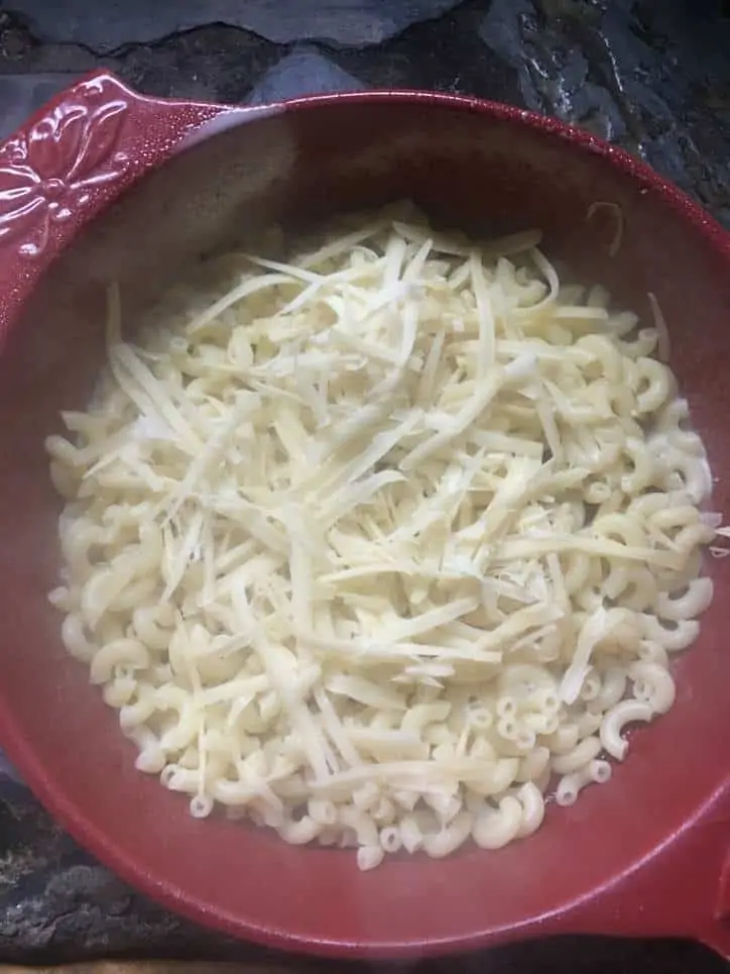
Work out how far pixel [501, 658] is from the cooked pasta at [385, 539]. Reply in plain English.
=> The real-world distance between pixel [501, 658] and the cooked pasta at [385, 539] is approximately 5.3 centimeters.
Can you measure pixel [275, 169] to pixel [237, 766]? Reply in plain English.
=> The segment joining pixel [275, 169] and pixel [237, 766] has a length of 20.0 centimeters.
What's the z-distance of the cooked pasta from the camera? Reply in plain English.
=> The cooked pasta appears at a camera distance of 53.9 centimeters.
